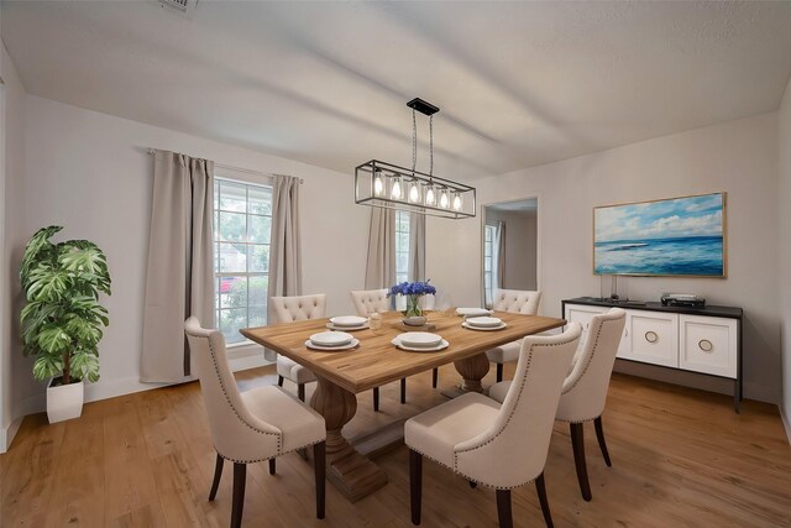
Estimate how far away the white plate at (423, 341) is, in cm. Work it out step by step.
Endpoints: (399, 340), (442, 340)
Physical span ≈ 22.9 cm
Apparent span = 442 − 399 = 43 px
Focal length ≈ 320 px
Depth = focal length × physical span ÷ apparent span = 320 × 22.9 ÷ 43 = 170.4 cm
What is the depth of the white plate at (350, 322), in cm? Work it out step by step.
Endpoints: (330, 321), (367, 320)
Physical span ≈ 25.8 cm
Apparent span = √((367 − 330)² + (321 − 320)²) = 37 px
Depth = focal length × physical span ÷ apparent span = 320 × 25.8 ÷ 37 = 223.1 cm
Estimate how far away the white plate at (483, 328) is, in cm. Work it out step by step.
Endpoints: (461, 326), (506, 326)
Physical span ≈ 31.0 cm
Apparent span = 506 − 461 = 45 px
Depth = focal length × physical span ÷ apparent span = 320 × 31.0 ÷ 45 = 220.4 cm
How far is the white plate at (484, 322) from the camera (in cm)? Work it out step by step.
Endpoints: (465, 322), (504, 322)
Physical span ≈ 26.9 cm
Apparent span = 504 − 465 = 39 px
Depth = focal length × physical span ÷ apparent span = 320 × 26.9 ÷ 39 = 220.7 cm
